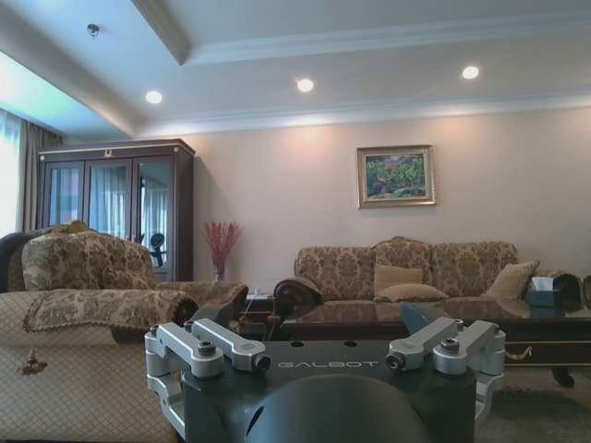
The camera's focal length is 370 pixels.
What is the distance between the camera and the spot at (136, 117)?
413.6 cm.
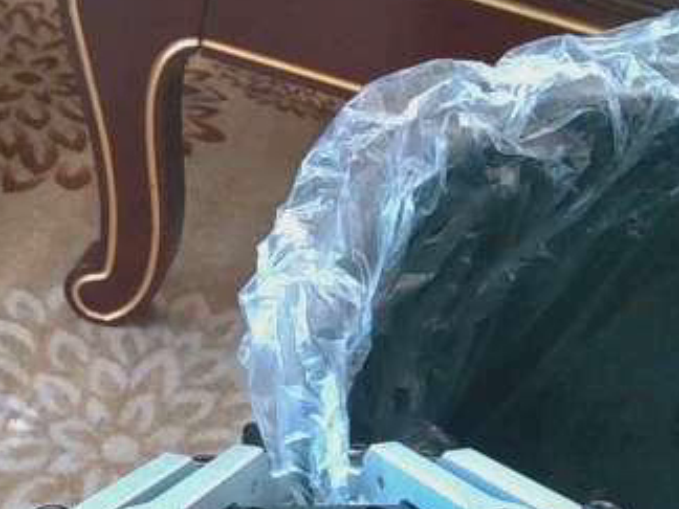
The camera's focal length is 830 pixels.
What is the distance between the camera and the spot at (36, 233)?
89.0 cm.
